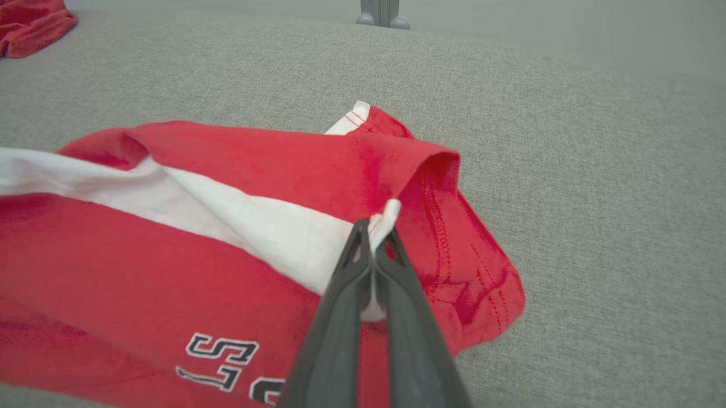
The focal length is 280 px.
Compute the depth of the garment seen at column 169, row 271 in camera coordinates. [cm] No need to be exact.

It's about 12 centimeters away.

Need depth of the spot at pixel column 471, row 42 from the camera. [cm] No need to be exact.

Close to 27 centimeters.

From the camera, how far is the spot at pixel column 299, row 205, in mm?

About 120 millimeters.

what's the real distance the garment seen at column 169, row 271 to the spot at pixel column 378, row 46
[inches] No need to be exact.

Around 10 inches.

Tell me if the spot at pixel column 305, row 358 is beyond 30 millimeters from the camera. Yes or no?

yes

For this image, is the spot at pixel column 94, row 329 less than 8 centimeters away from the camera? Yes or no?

no

